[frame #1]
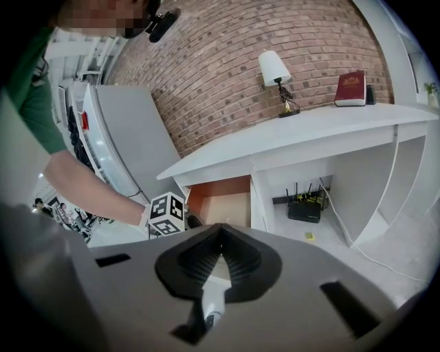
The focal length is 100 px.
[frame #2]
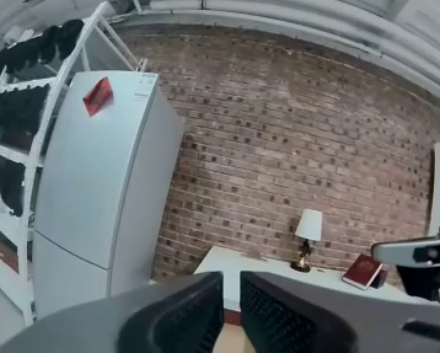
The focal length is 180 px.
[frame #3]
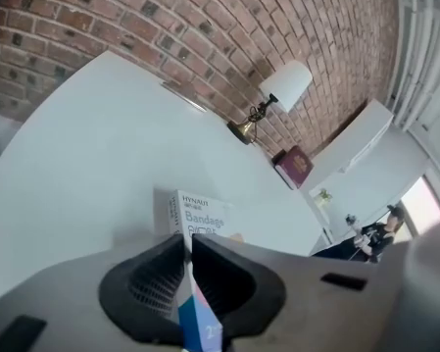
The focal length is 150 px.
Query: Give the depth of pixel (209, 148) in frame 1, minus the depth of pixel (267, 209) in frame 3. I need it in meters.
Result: 0.093 metres.
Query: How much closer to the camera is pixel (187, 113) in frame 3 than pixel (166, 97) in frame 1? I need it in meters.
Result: 0.397 metres.
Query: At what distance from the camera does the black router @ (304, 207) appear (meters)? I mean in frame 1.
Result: About 0.702 metres.
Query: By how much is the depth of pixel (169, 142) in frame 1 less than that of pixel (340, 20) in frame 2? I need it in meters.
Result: 0.134 metres.
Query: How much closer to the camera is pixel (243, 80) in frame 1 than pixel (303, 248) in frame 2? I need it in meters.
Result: 0.499 metres.
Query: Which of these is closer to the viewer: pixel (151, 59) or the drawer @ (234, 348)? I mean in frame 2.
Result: The drawer @ (234, 348).
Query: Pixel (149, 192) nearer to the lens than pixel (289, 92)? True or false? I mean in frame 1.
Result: False.
